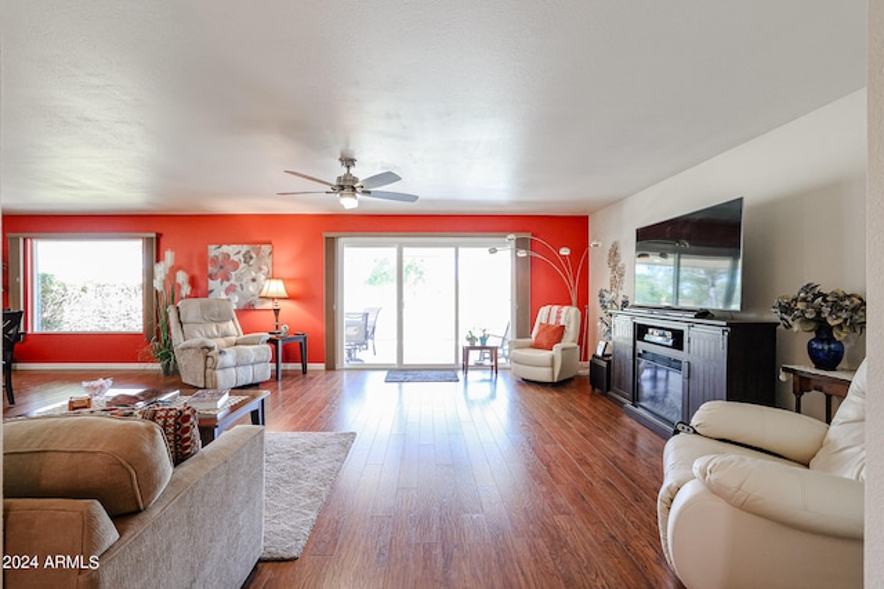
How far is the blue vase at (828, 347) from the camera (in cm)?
249.6
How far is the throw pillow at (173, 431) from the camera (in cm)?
148.0
